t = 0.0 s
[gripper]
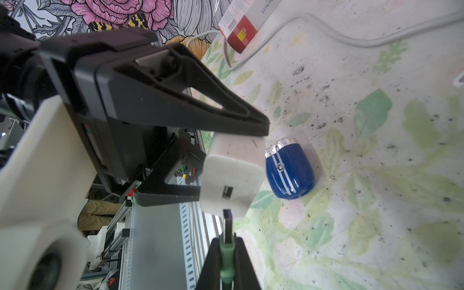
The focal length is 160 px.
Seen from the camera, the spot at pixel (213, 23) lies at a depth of 54.2 centimetres.
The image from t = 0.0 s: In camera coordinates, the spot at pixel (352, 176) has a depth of 17.3 centimetres.
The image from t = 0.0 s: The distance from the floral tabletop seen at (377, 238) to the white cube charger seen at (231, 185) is 15.8 centimetres.
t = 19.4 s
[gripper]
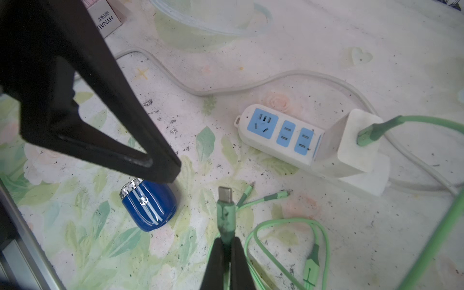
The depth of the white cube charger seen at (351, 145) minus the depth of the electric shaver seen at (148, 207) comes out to -4.9 centimetres.
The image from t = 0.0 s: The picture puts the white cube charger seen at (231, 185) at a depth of 9.1 centimetres.
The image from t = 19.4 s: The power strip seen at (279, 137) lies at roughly 21.6 centimetres from the camera.
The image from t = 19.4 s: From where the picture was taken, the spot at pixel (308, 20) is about 29.7 centimetres away.
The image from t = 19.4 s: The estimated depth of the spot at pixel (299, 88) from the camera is 26.4 centimetres.
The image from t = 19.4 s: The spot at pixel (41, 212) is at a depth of 24.2 centimetres.
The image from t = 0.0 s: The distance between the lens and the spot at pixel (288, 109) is 25.3 centimetres.
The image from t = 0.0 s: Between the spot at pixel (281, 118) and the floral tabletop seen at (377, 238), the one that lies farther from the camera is the spot at pixel (281, 118).
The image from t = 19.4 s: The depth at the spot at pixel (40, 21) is 5.1 centimetres.
